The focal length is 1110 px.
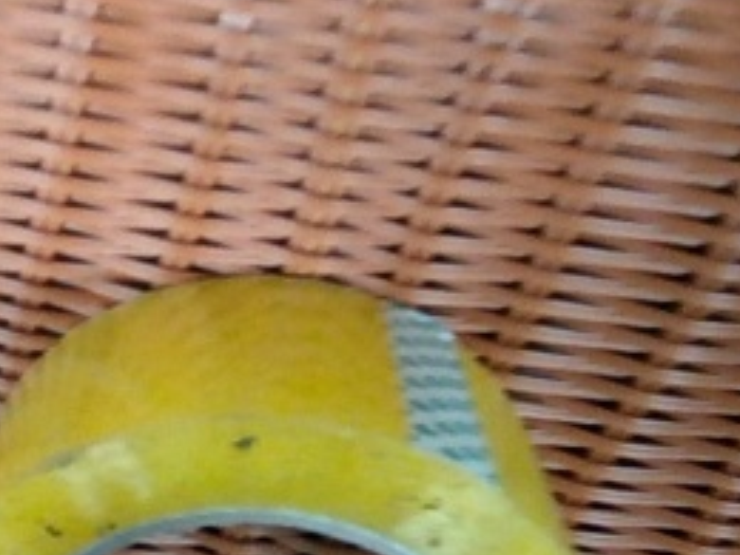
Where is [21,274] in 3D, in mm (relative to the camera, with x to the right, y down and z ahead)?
(-62, -1, 190)

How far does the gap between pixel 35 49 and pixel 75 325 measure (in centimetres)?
4.9

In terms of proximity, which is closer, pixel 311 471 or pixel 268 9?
pixel 311 471

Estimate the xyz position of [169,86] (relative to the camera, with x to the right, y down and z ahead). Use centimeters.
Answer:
(-3.3, -3.1, 17.9)

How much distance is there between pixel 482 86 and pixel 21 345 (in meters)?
0.091

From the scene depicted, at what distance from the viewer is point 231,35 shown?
0.579 ft

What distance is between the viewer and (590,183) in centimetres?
19.3

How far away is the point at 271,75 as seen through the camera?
0.180 metres

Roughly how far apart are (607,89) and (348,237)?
0.153ft

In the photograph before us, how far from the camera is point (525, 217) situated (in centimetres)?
19.4

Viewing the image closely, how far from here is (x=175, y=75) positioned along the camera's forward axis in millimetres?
178

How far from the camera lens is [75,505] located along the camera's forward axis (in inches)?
5.99

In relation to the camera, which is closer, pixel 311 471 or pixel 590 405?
pixel 311 471

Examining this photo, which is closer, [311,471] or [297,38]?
[311,471]

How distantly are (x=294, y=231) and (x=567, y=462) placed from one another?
0.069 metres

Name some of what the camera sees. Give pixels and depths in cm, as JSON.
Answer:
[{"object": "tape", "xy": [217, 408], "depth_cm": 15.3}]

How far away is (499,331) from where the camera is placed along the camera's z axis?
203 mm

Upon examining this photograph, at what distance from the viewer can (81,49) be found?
6.89 inches
